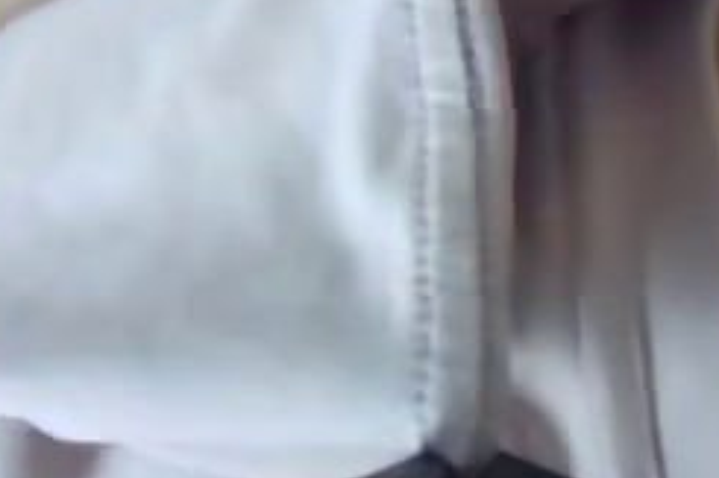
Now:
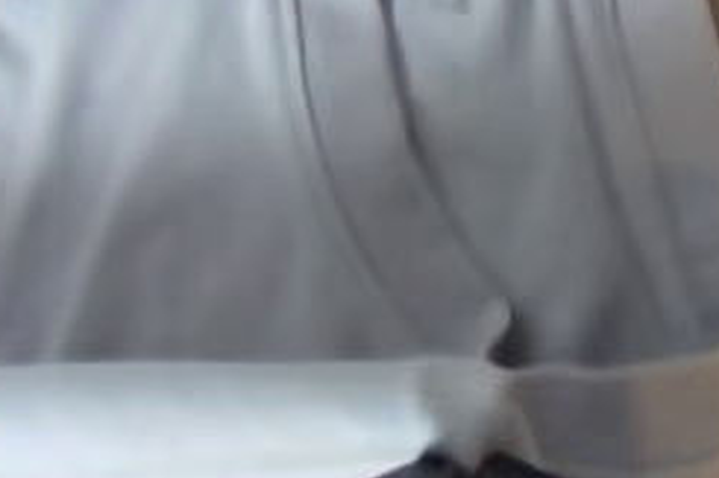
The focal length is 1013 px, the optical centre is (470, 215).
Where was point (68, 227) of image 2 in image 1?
out of view
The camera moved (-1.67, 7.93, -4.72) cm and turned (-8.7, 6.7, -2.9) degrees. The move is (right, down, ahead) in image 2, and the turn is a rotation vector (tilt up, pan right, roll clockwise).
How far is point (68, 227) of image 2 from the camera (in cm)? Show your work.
Match in image 1: out of view, so can't triangulate
Estimated depth: about 23.1 cm
